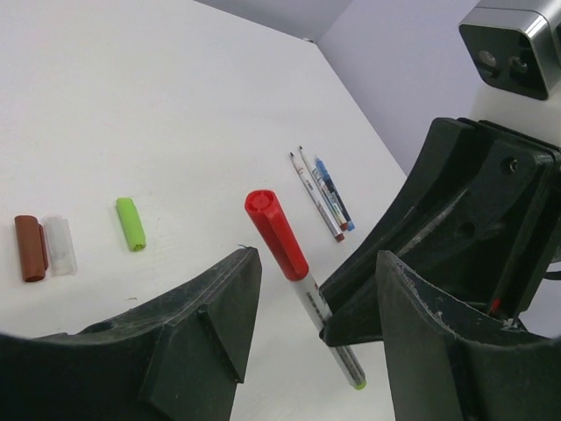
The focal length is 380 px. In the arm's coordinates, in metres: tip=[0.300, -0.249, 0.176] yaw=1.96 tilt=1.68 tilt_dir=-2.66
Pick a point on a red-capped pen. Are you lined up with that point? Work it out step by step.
Red-capped pen: pixel (262, 206)
Where the gripper would land if lowered straight down: (300, 269)
Error right in the picture ≈ -0.029 m
Error up in the picture ≈ 0.006 m
Picture right, in the arm's axes = (cos(yaw), sin(yaw)) = (cos(1.96), sin(1.96)) = (-0.379, 0.925)
Picture up, in the arm's axes = (-sin(yaw), cos(yaw)) = (-0.925, -0.379)
Move = error right × picture right + error up × picture up = -0.029 × (-0.379, 0.925) + 0.006 × (-0.925, -0.379) = (0.005, -0.029) m
Goal = tip + move = (0.300, -0.249) + (0.005, -0.029) = (0.305, -0.278) m
Length of the move = √(0.005² + (-0.029)²) = 0.029 m
Lined up (within 0.02 m)? 0.029 ≥ 0.02, so no
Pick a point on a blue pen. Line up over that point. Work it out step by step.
Blue pen: pixel (319, 162)
Where the gripper would land if lowered straight down: (300, 269)
Error right in the picture ≈ 0.120 m
Error up in the picture ≈ 0.345 m
Picture right, in the arm's axes = (cos(yaw), sin(yaw)) = (cos(1.96), sin(1.96)) = (-0.379, 0.925)
Picture up, in the arm's axes = (-sin(yaw), cos(yaw)) = (-0.925, -0.379)
Move = error right × picture right + error up × picture up = 0.120 × (-0.379, 0.925) + 0.345 × (-0.925, -0.379) = (-0.365, -0.020) m
Goal = tip + move = (0.300, -0.249) + (-0.365, -0.020) = (-0.065, -0.269) m
Length of the move = √((-0.365)² + (-0.020)²) = 0.366 m
Already lined up (within 0.02 m)? 0.366 ≥ 0.02, so no
